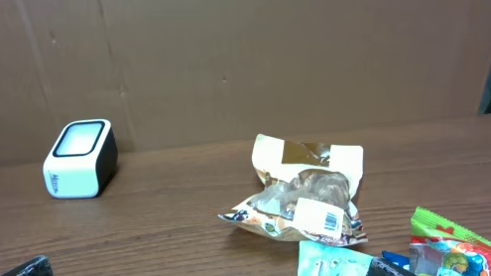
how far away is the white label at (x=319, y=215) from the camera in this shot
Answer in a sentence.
Measured from the camera, the white label at (x=319, y=215) is 13.5 inches away.
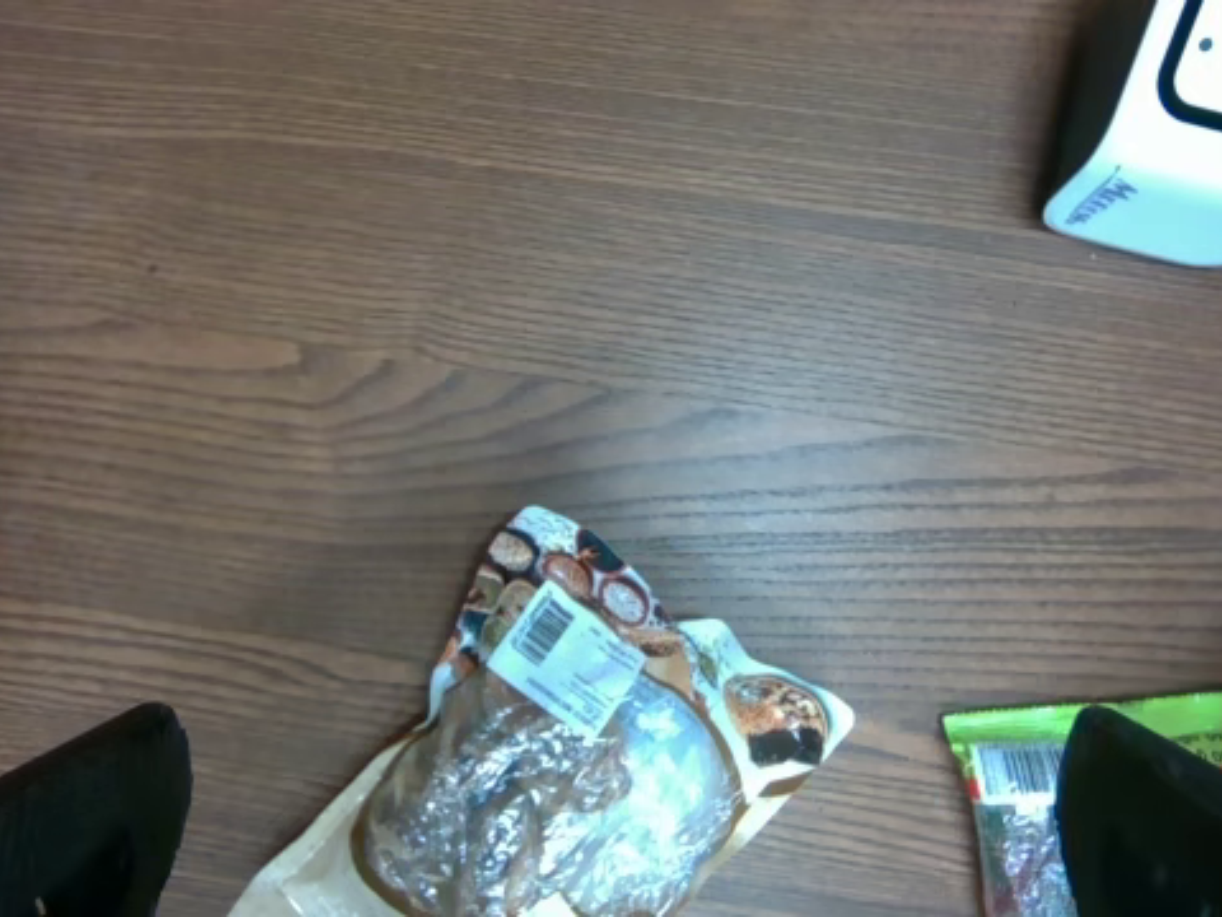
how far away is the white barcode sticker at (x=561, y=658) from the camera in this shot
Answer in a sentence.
Measured from the camera, the white barcode sticker at (x=561, y=658) is 12.1 inches away.
